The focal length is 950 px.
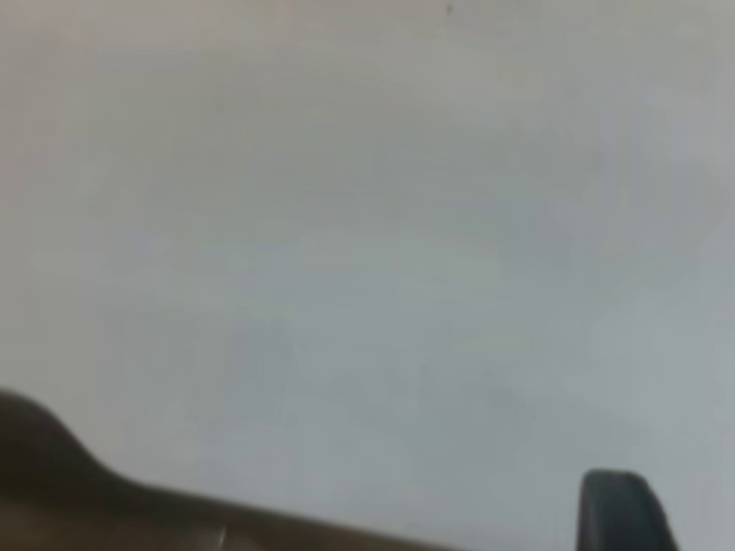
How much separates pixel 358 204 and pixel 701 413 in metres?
0.178

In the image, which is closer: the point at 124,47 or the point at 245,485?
the point at 245,485

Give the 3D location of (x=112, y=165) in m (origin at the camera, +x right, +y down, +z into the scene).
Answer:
(-0.115, -0.049, 0.437)

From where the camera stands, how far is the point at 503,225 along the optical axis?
1.438 ft

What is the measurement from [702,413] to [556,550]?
3.53 inches

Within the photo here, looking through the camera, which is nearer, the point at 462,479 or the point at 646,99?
the point at 462,479

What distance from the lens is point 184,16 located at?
460 mm

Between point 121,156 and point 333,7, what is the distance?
0.407 feet

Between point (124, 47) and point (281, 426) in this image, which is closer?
point (281, 426)

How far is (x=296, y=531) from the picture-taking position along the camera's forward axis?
40.6 centimetres

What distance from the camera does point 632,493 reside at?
114mm

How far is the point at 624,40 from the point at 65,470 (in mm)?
325

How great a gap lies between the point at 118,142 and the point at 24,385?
0.116 meters

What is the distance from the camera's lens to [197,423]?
405 millimetres

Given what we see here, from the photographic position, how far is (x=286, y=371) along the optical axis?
41.3 cm

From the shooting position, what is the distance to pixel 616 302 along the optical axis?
16.95 inches

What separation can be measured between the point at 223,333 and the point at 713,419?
8.58 inches

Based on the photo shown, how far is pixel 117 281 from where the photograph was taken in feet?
1.382

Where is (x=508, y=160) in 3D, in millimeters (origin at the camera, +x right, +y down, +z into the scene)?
(66, -54, 448)

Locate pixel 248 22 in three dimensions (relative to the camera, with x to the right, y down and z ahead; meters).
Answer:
(-0.056, -0.120, 0.461)

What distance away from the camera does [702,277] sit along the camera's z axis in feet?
1.430
